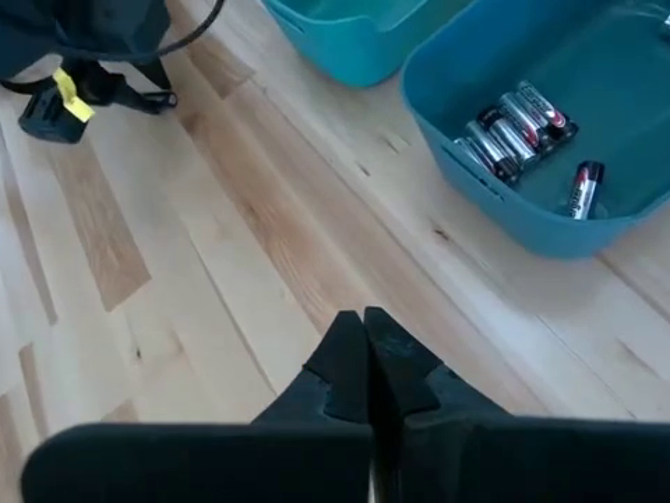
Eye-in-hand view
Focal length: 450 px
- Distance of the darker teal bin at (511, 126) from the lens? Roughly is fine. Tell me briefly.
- 299 mm.
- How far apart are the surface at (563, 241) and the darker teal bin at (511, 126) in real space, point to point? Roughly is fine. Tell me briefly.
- Just about 104 mm.
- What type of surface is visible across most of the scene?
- The surface is light-coloured wood made up of joined strips.
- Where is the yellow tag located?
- On the black device at the upper left
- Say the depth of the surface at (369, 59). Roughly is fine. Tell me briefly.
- I'd estimate 323 mm.
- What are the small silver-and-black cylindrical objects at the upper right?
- They are batteries.
